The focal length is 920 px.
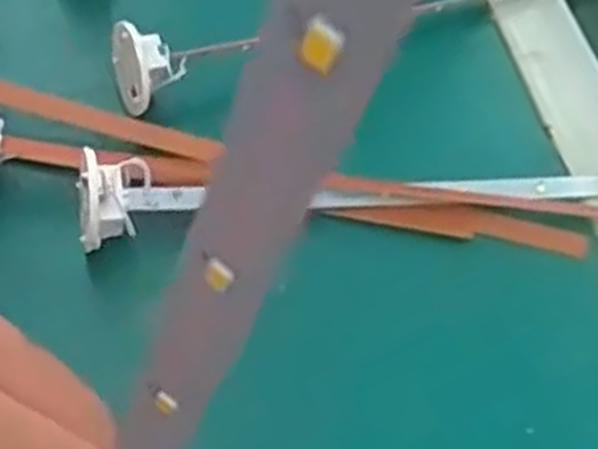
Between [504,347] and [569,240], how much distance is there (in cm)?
6.0

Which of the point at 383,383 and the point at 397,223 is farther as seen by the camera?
the point at 397,223

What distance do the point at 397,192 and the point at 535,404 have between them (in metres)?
0.096

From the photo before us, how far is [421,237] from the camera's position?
0.370 meters

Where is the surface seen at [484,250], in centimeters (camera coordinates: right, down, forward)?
(7.2, 1.1, 37.5)

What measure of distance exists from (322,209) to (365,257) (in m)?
0.026

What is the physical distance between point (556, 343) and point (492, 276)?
0.111 feet

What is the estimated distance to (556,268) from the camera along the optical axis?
1.234 ft

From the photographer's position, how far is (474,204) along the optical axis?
0.384 metres

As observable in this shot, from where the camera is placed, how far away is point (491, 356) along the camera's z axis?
34.9cm

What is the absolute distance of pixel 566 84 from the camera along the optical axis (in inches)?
17.51

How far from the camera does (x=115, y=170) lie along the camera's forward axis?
340 mm

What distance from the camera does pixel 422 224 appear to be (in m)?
0.374

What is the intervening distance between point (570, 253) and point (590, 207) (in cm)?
2.6

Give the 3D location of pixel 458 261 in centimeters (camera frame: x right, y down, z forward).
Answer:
(6.1, 1.4, 36.9)

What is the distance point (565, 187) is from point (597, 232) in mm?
23

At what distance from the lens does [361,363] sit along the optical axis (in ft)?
1.114

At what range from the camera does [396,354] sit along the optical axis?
0.344 meters

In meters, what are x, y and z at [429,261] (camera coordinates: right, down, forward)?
(0.050, 0.014, 0.365)
